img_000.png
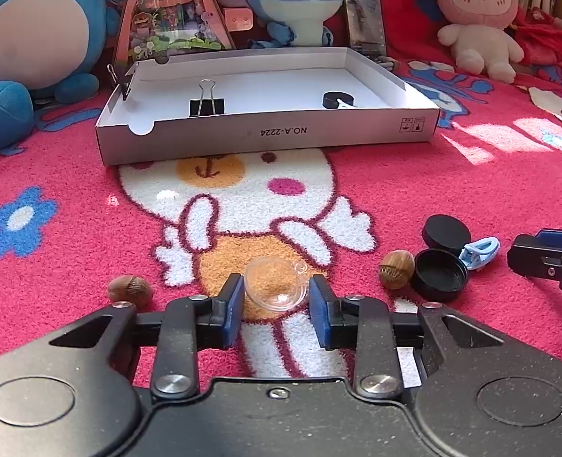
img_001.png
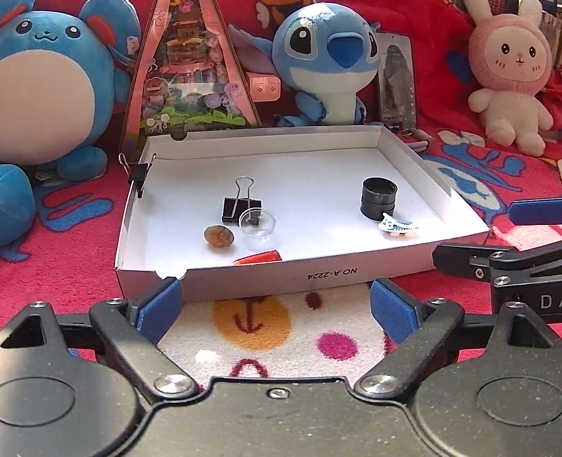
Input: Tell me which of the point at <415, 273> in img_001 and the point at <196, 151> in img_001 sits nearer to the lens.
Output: point at <415, 273> in img_001
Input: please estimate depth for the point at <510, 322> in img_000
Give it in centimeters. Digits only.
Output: 16.0
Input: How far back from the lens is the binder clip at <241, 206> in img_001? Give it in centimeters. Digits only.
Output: 30.8
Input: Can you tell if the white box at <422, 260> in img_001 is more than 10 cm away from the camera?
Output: yes
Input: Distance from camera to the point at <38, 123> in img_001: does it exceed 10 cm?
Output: yes
